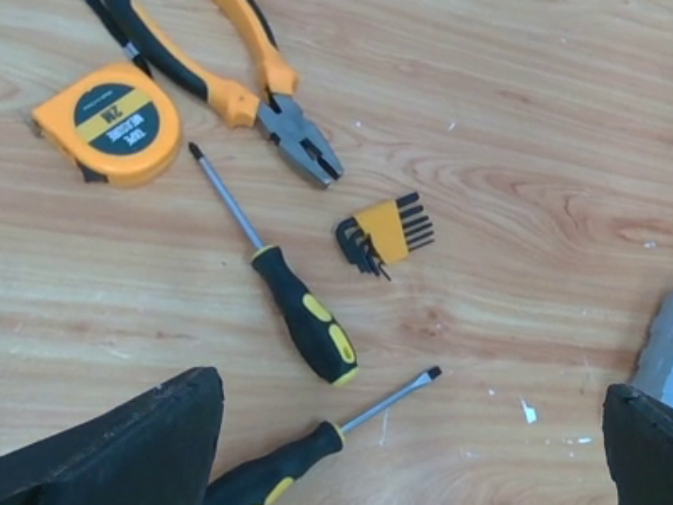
The spot at 17,174 has a depth from the camera of 35.8 centimeters.
The depth of the spot at 350,27 is 43.6 centimeters.
The camera's distance to the spot at 248,458 comes out to 34.1 centimeters.
The distance separating the spot at 596,453 and the spot at 17,174 is roughly 36.5 centimeters.
distance from the spot at 219,130 to the spot at 270,212 is roughly 5.6 centimeters
From where the picture was taken, the spot at 219,130 is about 39.3 centimeters away.
Of the spot at 596,453 and the spot at 476,27, the one nearer the lens is the spot at 596,453.
The estimated distance from the spot at 476,27 to the spot at 248,458 is 32.5 centimeters.
